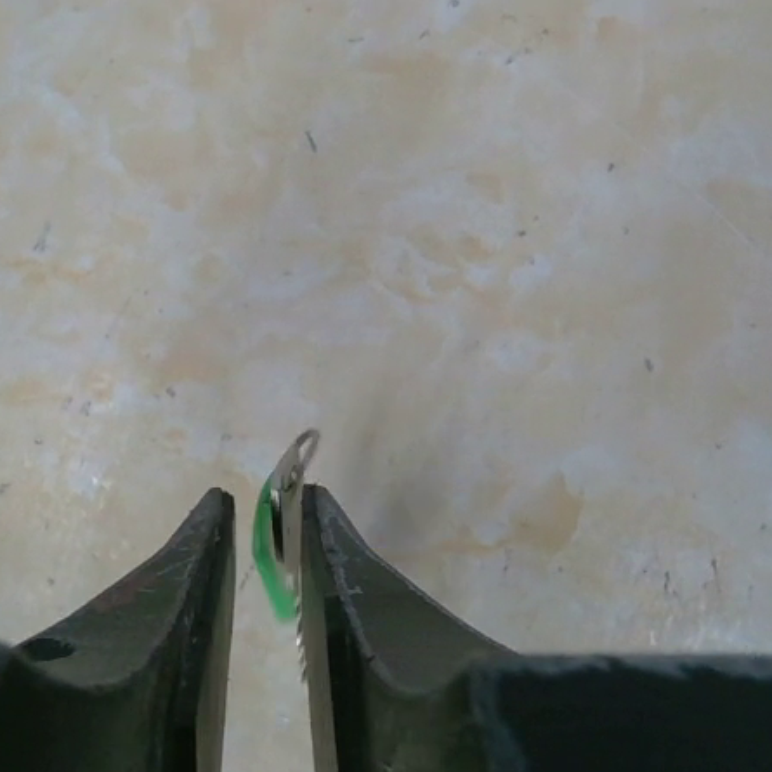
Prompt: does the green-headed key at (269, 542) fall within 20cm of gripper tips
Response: Yes

